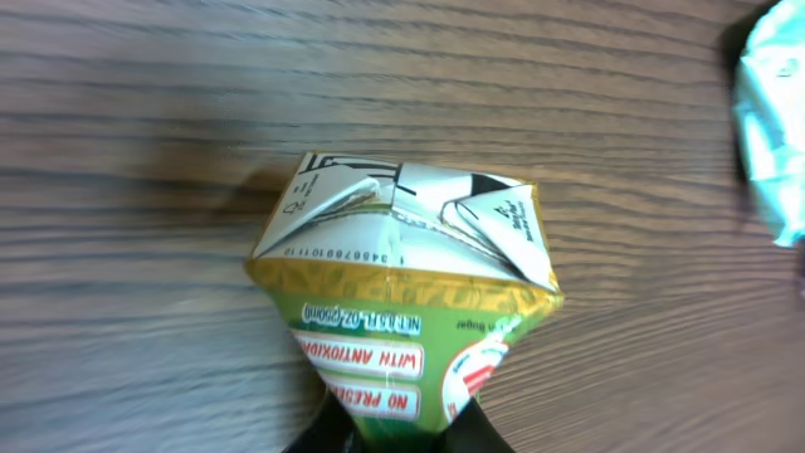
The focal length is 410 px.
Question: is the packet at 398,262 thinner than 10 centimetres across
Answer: Yes

